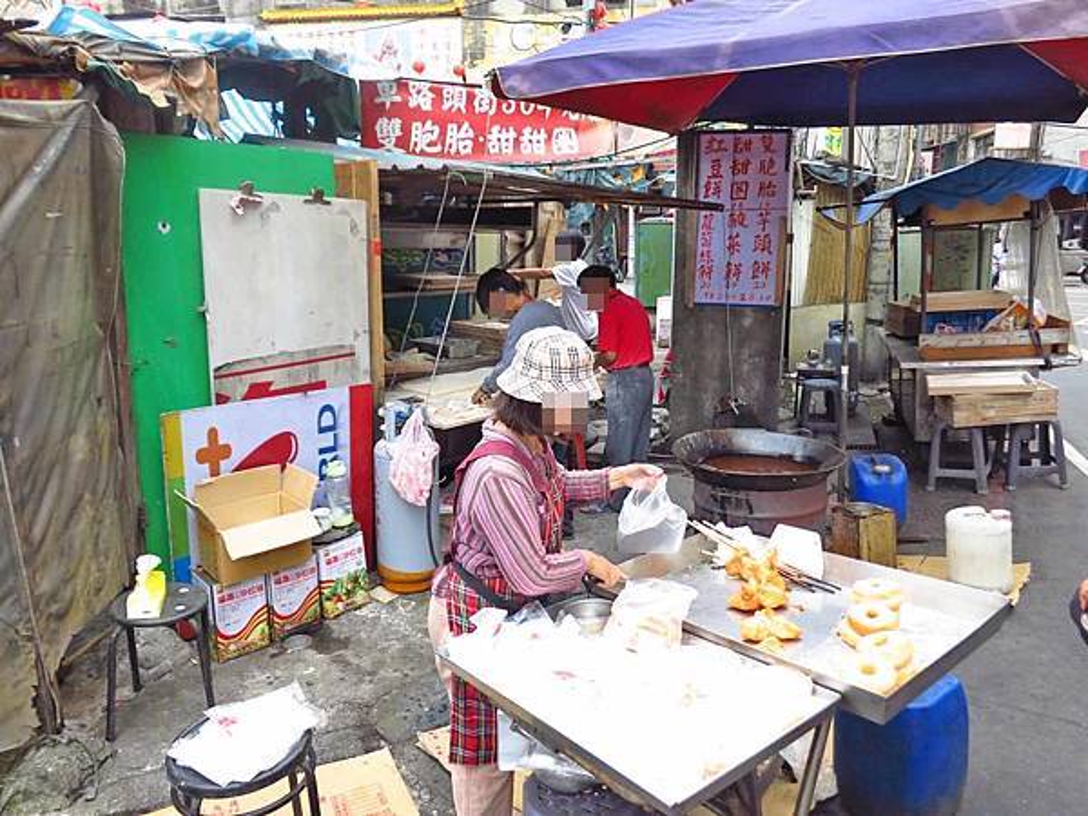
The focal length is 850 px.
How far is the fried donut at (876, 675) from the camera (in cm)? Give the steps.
Edges: (853, 674), (901, 674)
Physical span ≈ 13.2 cm
Span in the image = 901 - 853 = 48 px
Depth = focal length * physical span / span in the image = 850 * 13.2 / 48 = 233.8 cm
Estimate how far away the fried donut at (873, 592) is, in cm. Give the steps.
Edges: (850, 588), (903, 597)
Physical span ≈ 17.7 cm
Span in the image = sqrt((903 - 850)^2 + (597 - 588)^2) = 54 px
Depth = focal length * physical span / span in the image = 850 * 17.7 / 54 = 278.6 cm
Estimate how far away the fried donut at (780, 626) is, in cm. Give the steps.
Edges: (760, 611), (796, 640)
Physical span ≈ 14.6 cm
Span in the image = sqrt((796 - 760)^2 + (640 - 611)^2) = 46 px
Depth = focal length * physical span / span in the image = 850 * 14.6 / 46 = 269.8 cm
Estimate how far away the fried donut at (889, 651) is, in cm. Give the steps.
Edges: (860, 639), (913, 660)
Physical span ≈ 16.4 cm
Span in the image = sqrt((913 - 860)^2 + (660 - 639)^2) = 57 px
Depth = focal length * physical span / span in the image = 850 * 16.4 / 57 = 244.6 cm
